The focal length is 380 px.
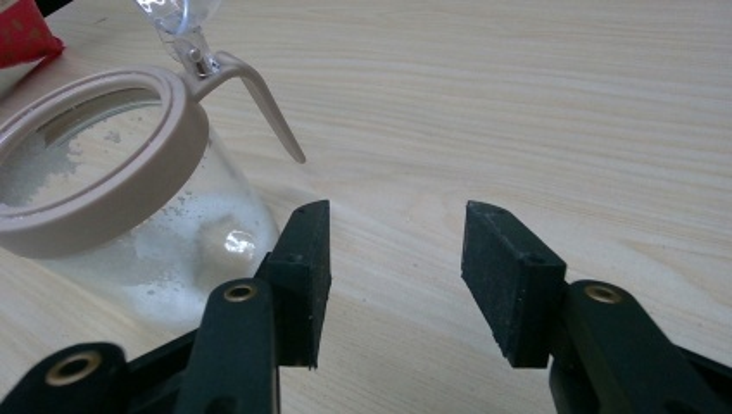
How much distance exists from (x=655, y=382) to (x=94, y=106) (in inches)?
7.56

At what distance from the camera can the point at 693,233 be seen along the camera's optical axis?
6.40 inches

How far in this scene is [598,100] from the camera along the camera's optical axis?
21.9cm

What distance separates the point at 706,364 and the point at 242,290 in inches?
3.12

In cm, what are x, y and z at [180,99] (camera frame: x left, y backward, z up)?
(6.4, -12.9, 3.7)

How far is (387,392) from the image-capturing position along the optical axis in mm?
147

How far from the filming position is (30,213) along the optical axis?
4.18 inches

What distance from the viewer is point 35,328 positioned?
0.195 m

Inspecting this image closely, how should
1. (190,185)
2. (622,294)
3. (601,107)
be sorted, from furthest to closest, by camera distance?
(601,107) > (190,185) > (622,294)

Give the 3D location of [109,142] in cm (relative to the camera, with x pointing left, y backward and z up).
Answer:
(11.0, -16.0, 2.8)

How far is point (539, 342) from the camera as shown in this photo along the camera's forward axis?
76mm

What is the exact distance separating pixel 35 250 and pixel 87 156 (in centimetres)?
6.1

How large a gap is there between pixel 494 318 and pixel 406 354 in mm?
78

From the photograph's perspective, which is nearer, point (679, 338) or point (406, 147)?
point (679, 338)

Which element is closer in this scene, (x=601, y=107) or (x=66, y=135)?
(x=66, y=135)

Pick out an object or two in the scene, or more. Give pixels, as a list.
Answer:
- glass jar (111,188)

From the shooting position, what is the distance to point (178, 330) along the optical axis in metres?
0.174

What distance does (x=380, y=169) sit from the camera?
0.217 metres
